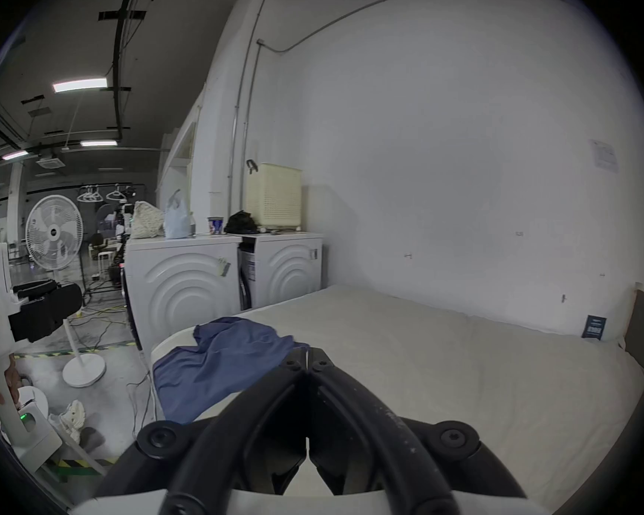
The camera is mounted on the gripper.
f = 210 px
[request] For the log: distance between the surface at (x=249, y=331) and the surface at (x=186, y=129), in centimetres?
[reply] Approximately 341.9 centimetres.
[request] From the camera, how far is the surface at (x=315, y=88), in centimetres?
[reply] 156.4 centimetres or so.
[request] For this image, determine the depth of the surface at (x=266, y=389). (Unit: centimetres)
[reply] The camera is 6.9 centimetres from the surface at (x=266, y=389).
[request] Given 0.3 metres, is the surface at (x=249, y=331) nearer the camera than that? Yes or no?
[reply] No.
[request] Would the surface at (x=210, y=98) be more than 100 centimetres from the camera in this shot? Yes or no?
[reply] Yes.
